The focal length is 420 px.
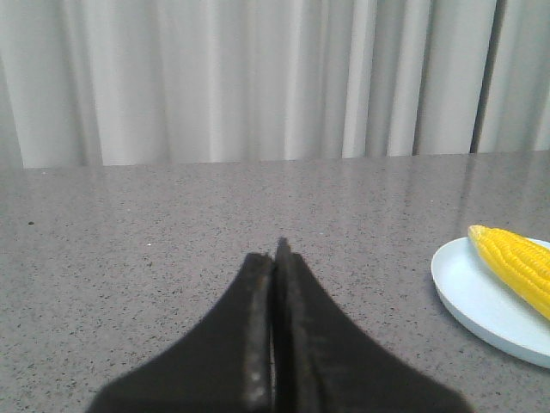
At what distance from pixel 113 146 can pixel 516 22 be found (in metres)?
0.720

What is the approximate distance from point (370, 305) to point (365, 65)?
1.506 feet

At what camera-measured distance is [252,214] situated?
0.554m

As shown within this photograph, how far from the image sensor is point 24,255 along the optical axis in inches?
18.03

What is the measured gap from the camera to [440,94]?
76.4 cm

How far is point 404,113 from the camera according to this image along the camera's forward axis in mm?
760

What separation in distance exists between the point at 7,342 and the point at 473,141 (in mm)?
788

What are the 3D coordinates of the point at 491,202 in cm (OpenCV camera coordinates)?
(30.1, 2.1, 59.1)

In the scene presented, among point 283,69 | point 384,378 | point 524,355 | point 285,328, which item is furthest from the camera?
point 283,69

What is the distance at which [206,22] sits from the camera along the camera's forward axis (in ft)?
2.176

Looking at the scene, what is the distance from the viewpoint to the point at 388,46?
0.724 meters

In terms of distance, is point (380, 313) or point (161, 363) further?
point (380, 313)

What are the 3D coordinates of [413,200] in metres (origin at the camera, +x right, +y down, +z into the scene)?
(0.196, 0.018, 0.600)

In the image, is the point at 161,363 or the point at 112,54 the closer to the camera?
the point at 161,363

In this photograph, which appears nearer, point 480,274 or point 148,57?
point 480,274

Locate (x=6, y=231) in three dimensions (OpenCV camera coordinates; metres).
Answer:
(-0.323, 0.052, 0.510)

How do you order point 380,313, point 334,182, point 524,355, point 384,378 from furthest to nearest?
point 334,182 > point 380,313 > point 524,355 > point 384,378

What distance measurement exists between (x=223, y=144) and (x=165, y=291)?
0.380 metres

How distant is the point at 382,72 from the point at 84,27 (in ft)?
1.616

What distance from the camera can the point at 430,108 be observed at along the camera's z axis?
780mm

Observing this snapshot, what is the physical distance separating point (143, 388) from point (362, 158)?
0.742 metres

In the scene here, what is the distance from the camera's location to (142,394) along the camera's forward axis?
2.22 inches

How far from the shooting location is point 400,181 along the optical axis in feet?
2.180
